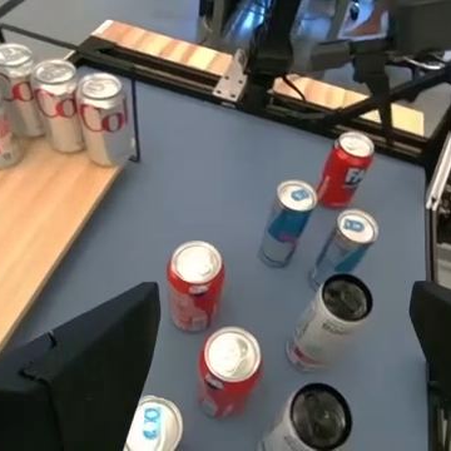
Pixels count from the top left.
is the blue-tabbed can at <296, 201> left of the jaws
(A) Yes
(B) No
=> B
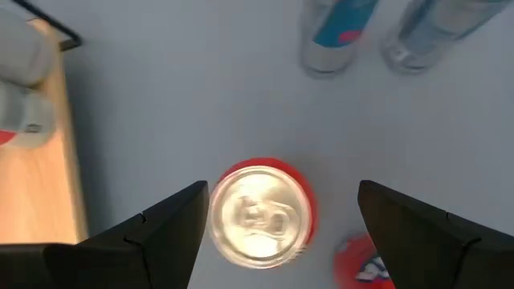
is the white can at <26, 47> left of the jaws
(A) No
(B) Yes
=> B
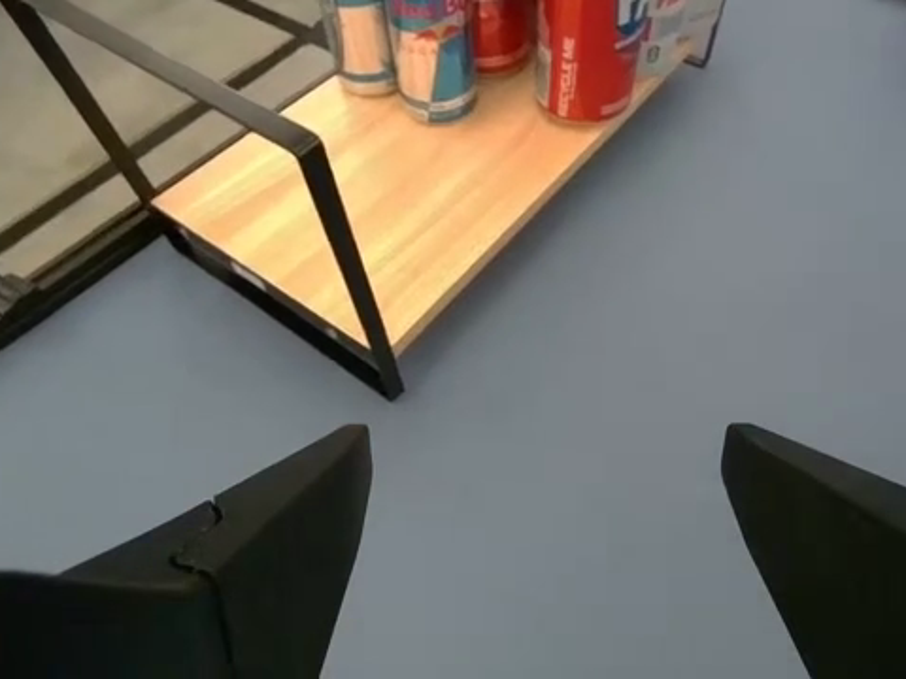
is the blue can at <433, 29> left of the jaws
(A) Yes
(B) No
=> A
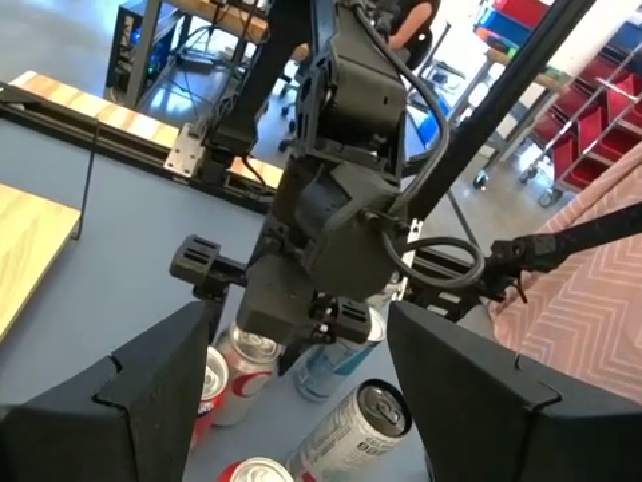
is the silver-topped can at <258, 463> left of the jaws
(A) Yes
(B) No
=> A
